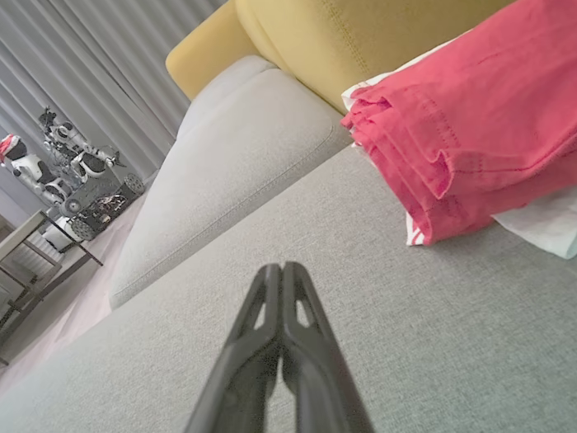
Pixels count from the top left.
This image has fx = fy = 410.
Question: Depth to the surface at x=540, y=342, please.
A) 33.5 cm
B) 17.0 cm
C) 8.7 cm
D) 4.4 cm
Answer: B

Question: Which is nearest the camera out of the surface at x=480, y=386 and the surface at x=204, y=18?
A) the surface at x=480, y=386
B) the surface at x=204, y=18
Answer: A

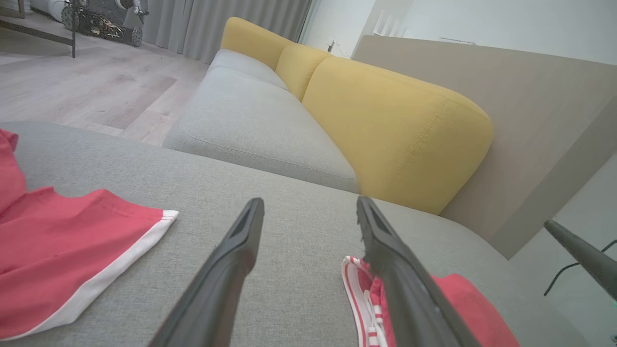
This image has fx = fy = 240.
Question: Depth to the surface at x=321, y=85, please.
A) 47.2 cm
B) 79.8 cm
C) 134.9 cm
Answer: C

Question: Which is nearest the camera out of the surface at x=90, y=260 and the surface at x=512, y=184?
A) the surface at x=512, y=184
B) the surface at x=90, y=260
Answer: B

